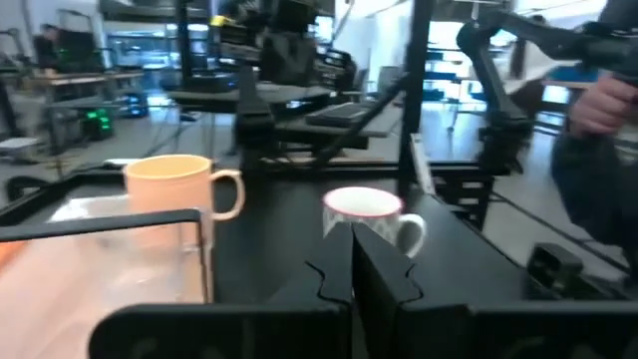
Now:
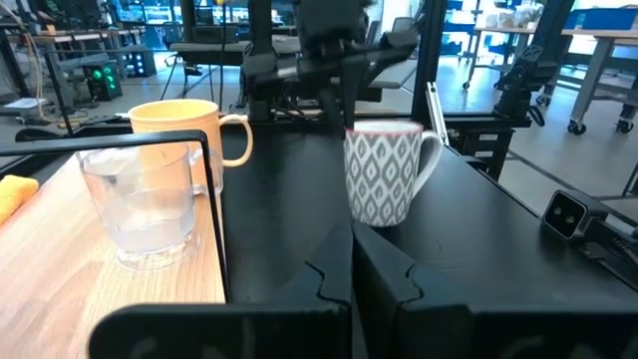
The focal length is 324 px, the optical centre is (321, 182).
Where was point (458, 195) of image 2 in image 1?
[442, 246]
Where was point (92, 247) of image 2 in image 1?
[76, 305]
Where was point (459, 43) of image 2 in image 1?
[442, 90]
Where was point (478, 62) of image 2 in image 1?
[461, 108]
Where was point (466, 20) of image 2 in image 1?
[448, 69]
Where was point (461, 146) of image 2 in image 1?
[446, 192]
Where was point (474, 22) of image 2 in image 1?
[455, 71]
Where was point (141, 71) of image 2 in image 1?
[134, 112]
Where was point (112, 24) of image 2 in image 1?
[109, 68]
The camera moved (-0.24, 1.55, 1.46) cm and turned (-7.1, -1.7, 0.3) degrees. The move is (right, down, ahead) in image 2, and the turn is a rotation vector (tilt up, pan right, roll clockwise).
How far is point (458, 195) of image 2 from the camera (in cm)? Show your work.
In image 1: (442, 246)
Lens distortion: small
With the camera's turn undone = (442, 246) rotated by (7.1, 1.7, -0.3) degrees = (451, 205)
Disparity in y = 205 − 195 = 10 px
Pixels from centre = 205 − 182 = 23 px
Depth = (focal length × move down − pixels from centre × move ahead) / disparity = (324 × 1.55 − 23 × 1.46) / 10 = (502.2 − 33.58) / 10 = 468.62 / 10 = 46.9 cm
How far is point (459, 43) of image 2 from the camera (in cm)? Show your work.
In image 1: (442, 90)
Lens distortion: small
With the camera's turn undone = (442, 90) rotated by (7.1, 1.7, -0.3) degrees = (458, 43)
Disparity in x = 458 − 459 = -1 px, too small to triangulate
Depth ≈ 468.8 cm
